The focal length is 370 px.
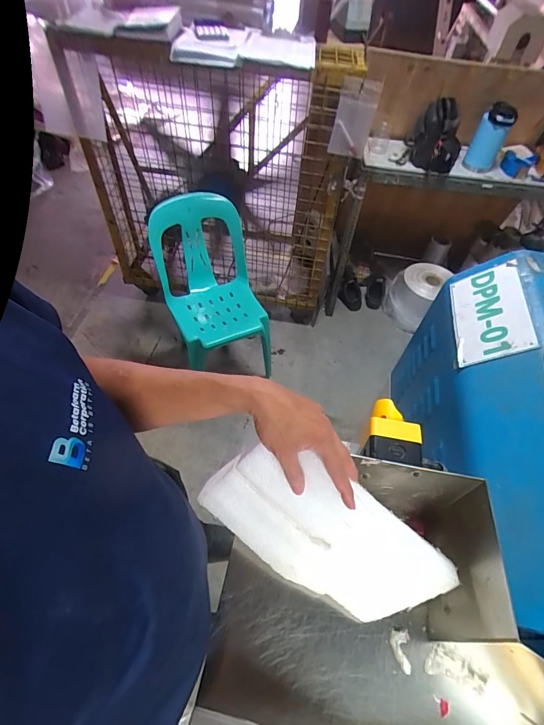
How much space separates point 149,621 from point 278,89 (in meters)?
1.63

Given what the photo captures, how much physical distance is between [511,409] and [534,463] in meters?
0.09

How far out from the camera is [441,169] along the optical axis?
1.72m

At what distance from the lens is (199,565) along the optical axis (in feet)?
1.33

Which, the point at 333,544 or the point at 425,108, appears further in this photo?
the point at 425,108

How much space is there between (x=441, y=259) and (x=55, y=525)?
2726mm

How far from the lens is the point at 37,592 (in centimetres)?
21.7

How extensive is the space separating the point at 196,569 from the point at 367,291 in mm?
2267

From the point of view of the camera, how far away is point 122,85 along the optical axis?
151.0 centimetres

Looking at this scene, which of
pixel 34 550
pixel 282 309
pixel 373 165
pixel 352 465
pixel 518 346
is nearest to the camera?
pixel 34 550

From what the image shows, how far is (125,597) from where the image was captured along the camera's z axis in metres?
0.28

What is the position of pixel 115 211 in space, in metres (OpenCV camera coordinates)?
(-0.796, -0.770, 1.908)

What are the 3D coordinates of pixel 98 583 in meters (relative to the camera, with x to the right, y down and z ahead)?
(-0.121, 0.155, 0.258)

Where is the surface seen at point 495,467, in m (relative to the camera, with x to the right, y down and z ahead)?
(0.331, 0.156, 0.545)

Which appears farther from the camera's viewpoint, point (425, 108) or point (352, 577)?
point (425, 108)

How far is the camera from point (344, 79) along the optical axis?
4.198 feet

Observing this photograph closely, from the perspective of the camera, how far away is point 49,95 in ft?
4.71

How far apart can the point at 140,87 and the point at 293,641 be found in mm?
1852

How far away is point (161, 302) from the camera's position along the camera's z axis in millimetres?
2199

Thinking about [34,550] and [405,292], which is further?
[405,292]

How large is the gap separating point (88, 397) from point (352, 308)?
86.72 inches

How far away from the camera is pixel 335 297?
229.6 centimetres

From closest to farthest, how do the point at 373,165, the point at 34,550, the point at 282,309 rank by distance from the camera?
1. the point at 34,550
2. the point at 373,165
3. the point at 282,309
